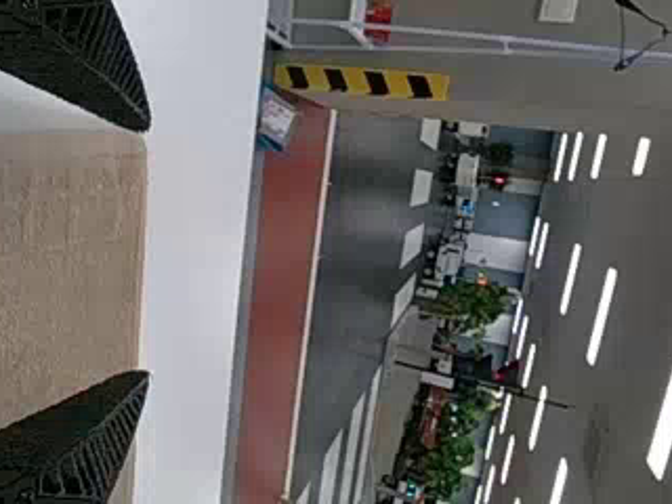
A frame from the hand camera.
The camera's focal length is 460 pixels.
farther object (point column 72, row 351 | point column 267, row 400): point column 267, row 400
point column 572, row 427 to point column 641, row 43 depth separation: 14.9 ft
line length point column 641, row 43 to the towel at column 45, row 253: 6.6 ft
deeper object, the towel at column 45, row 253 vs point column 488, row 103: point column 488, row 103
